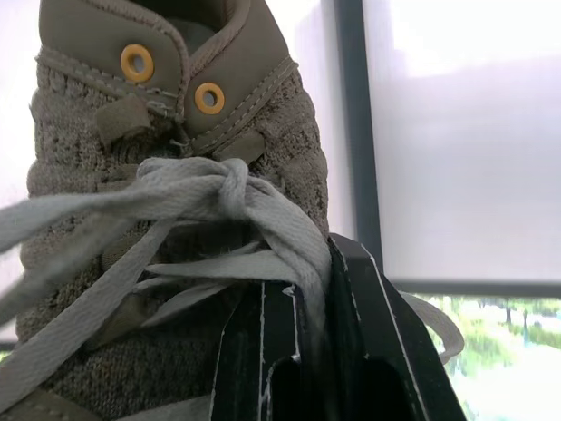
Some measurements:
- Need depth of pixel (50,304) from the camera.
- Pixel (50,304) lies at roughly 8.0 centimetres from the camera.
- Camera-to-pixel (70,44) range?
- Looking through the camera, pixel (70,44) is about 9.0 centimetres away.
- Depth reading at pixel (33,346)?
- In this image, the depth of pixel (33,346) is roughly 7.2 centimetres.
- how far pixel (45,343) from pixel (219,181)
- Pixel (45,343) and pixel (219,181) sit about 4.9 centimetres from each other.
